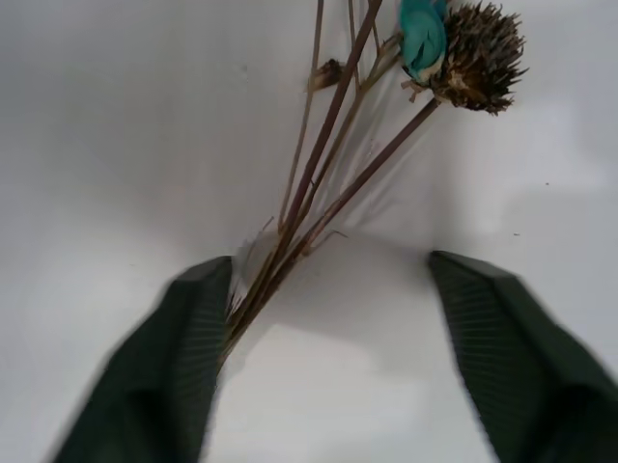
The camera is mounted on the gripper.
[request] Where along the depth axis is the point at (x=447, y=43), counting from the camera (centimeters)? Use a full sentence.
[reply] In this image, the depth of the point at (x=447, y=43) is roughly 8.7 centimeters.
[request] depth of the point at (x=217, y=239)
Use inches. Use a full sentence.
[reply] Seen from the camera, the point at (x=217, y=239) lies at a depth of 4.1 inches.
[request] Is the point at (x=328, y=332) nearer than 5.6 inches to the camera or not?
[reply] Yes.
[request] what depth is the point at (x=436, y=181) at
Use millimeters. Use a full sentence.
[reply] The estimated depth of the point at (x=436, y=181) from the camera is 103 millimeters.
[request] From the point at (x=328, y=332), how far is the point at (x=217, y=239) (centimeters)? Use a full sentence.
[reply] The point at (x=328, y=332) and the point at (x=217, y=239) are 4.1 centimeters apart.
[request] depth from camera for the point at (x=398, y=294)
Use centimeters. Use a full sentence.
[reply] The estimated depth of the point at (x=398, y=294) from the camera is 10.7 centimeters.
